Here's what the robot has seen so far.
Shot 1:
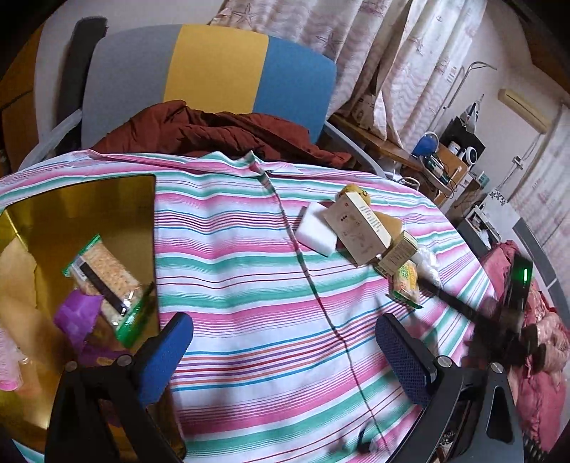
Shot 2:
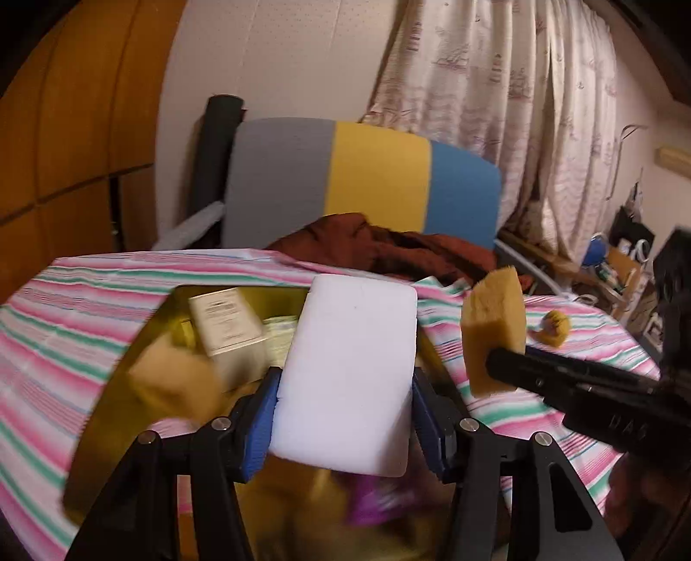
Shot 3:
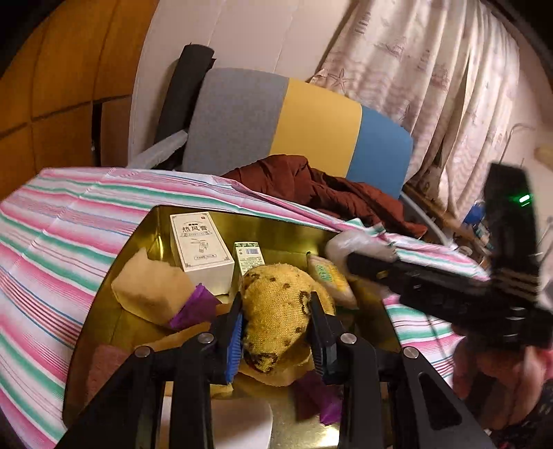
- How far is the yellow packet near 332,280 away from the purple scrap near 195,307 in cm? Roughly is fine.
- 16 cm
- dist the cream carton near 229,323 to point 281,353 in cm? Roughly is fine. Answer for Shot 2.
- 5 cm
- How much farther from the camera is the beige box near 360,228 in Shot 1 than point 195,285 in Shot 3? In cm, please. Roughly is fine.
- 10 cm
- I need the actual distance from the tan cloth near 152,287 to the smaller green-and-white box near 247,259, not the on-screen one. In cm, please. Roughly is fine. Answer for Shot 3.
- 11 cm
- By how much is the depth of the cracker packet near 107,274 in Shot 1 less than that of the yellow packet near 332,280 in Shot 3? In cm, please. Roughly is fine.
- 9 cm
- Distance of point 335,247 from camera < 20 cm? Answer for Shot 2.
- no
